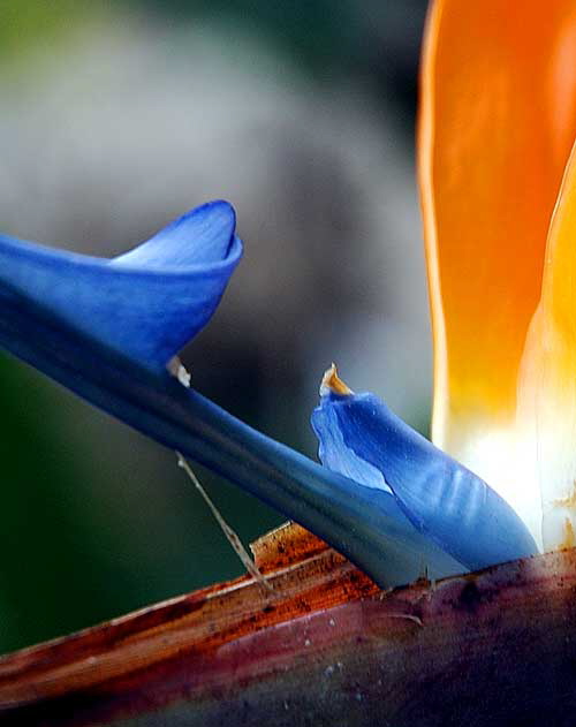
**Question:** What is the longest measurement of the sheath of flower at (416, 477) in cm? Round it.
**Answer:** About 2 cm.

